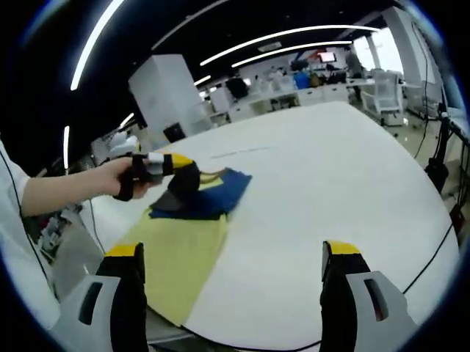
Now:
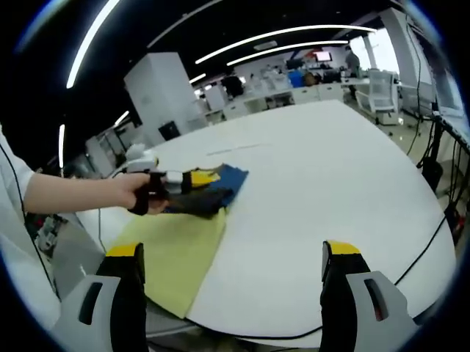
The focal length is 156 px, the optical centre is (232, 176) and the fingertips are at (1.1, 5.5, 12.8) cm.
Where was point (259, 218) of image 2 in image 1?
[262, 226]
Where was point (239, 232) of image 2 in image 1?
[240, 238]
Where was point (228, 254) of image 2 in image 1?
[229, 262]
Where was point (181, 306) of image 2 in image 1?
[179, 313]
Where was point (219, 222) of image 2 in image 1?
[221, 229]
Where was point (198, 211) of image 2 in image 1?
[200, 217]
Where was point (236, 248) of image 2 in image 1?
[238, 257]
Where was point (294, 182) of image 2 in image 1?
[298, 188]
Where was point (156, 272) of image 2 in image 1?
[155, 276]
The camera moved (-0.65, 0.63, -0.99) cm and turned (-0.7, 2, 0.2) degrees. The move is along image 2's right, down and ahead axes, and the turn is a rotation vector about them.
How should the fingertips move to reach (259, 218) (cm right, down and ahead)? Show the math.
In image 1: (262, 226)
Lens distortion: small
Corrected for the turn = (262, 226) rotated by (0.7, -2, -0.2) degrees = (256, 224)
Disparity in y = 224 - 218 = 6 px, too small to triangulate
Depth by eye ≈ 28.6 cm
Right of the camera ≈ 5.2 cm
Down from the camera ≈ 8.0 cm
From the fingertips = (right, down, depth) - fingertips = (5.2, 8.0, 28.6) - (1.1, 5.5, 12.8) = (4.1, 2.5, 15.8) cm
Between the fingers? no
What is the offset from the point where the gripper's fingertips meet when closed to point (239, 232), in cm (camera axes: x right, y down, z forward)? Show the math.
In image 1: (240, 238)
Lens distortion: small
Corrected for the turn = (240, 238) rotated by (0.7, -2, -0.2) degrees = (235, 236)
Disparity in x = 235 - 239 = -4 px, too small to triangulate
Depth by eye ≈ 27.6 cm
Right of the camera ≈ 1.2 cm
Down from the camera ≈ 10.4 cm
From the fingertips = (right, down, depth) - fingertips = (1.2, 10.4, 27.6) - (1.1, 5.5, 12.8) = (0.1, 4.9, 14.8) cm
Between the fingers? no
